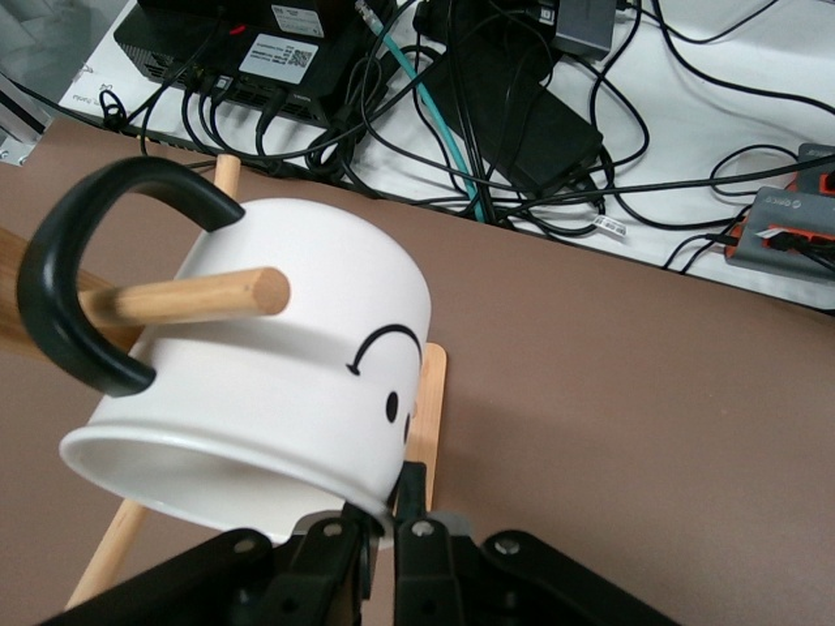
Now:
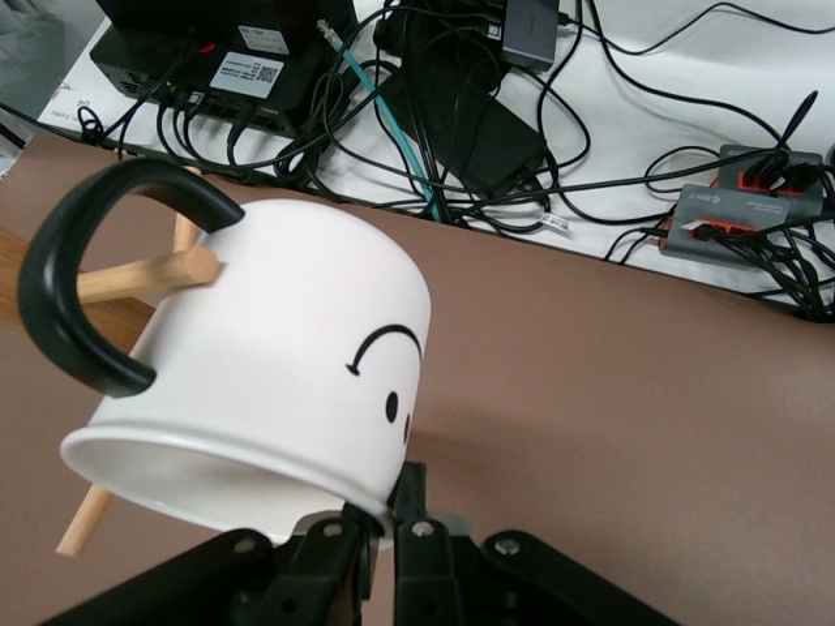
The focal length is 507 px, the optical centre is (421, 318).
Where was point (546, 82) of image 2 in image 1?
[600, 72]
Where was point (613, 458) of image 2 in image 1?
[674, 490]
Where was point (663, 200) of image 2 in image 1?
[731, 204]
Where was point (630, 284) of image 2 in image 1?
[691, 295]
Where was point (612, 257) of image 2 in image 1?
[672, 265]
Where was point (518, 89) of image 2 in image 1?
[570, 79]
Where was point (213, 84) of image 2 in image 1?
[242, 68]
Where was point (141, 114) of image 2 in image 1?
[165, 99]
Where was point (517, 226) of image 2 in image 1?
[567, 228]
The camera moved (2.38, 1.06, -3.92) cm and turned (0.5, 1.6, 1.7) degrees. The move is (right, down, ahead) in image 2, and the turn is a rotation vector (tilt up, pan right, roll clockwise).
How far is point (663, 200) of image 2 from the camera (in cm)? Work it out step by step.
Match in image 1: (731, 204)
Lens distortion: small
Without the rotation = (731, 204) rotated by (-0.5, -1.6, -1.7) degrees = (708, 202)
Disparity in x = 708 - 663 = 45 px
Pixels from centre = 708 - 421 = 287 px
Depth = (focal length * move right - pixels from centre * move ahead) / disparity = (507 * 2.38 - 287 * (-3.92)) / 45 = (1206.66 - (-1125.04)) / 45 = 2331.7 / 45 = 51.8 cm
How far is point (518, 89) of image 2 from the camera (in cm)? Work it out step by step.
Match in image 1: (570, 79)
Lens distortion: small
Without the rotation = (570, 79) rotated by (-0.5, -1.6, -1.7) degrees = (547, 82)
Disparity in x = 547 - 518 = 29 px
Pixels from centre = 547 - 421 = 126 px
Depth = (focal length * move right - pixels from centre * move ahead) / disparity = (507 * 2.38 - 126 * (-3.92)) / 29 = (1206.66 - (-493.92)) / 29 = 1700.58 / 29 = 58.6 cm
